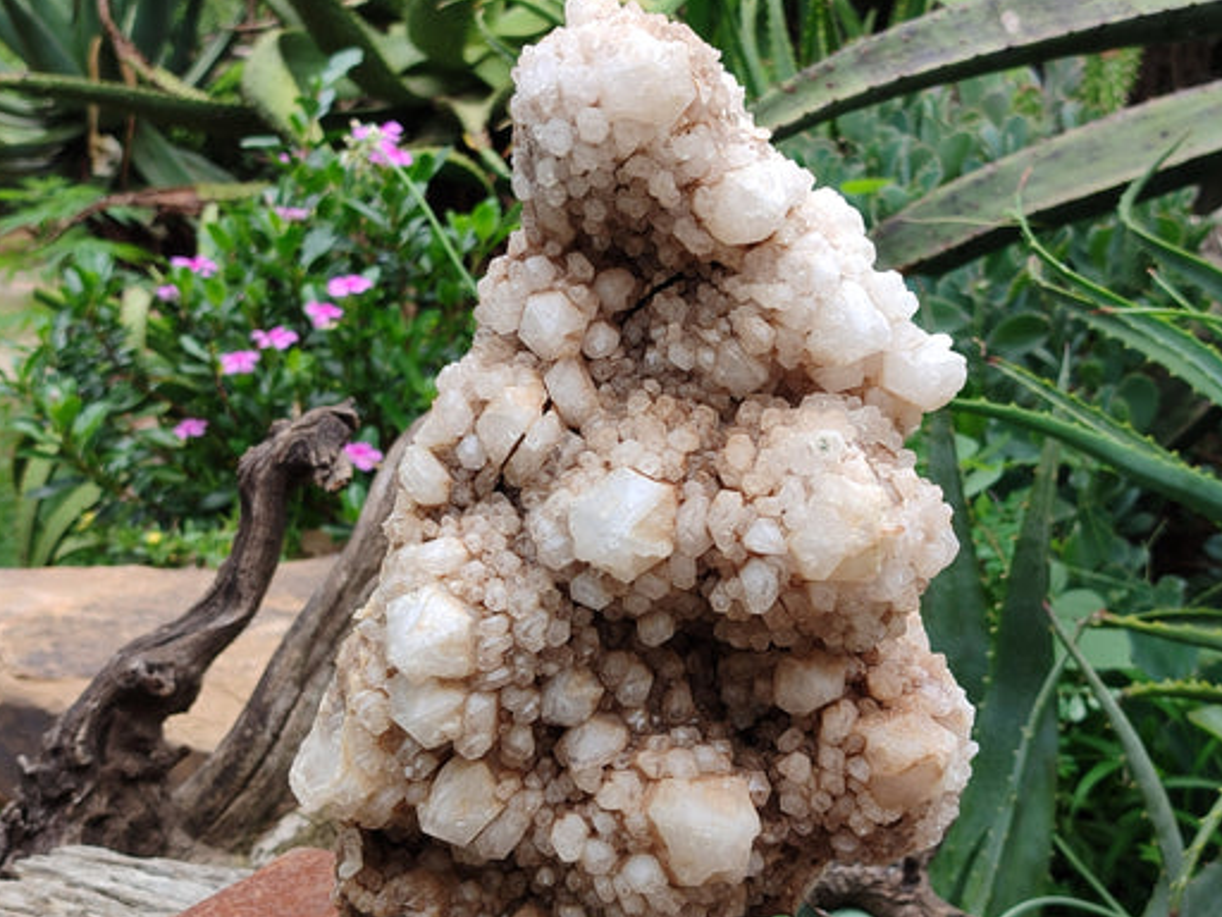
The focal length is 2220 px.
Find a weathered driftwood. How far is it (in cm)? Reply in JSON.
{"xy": [287, 688], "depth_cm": 91.9}
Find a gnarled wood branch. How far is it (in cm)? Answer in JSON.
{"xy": [900, 903], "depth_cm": 79.8}
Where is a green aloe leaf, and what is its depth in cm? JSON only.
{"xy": [1013, 741], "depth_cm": 84.9}
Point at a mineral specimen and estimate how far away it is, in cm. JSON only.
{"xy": [650, 548], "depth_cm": 62.4}
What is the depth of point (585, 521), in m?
0.625
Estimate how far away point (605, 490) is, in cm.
62.7
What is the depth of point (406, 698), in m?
0.631
